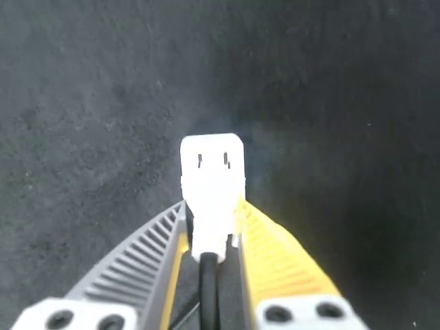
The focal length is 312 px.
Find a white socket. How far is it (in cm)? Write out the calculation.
Location: (213, 165)
Edges: (212, 134), (214, 253)
Size in pixels = √((214 - 212)² + (253 - 134)²) = 119 px
True size ≈ 5.1 cm
Depth = focal length × true size / size in pixels = 312 × 5.1 / 119 = 13.4 cm
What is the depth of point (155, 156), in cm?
16.3
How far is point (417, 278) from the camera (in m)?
0.182
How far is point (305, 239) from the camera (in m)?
0.175
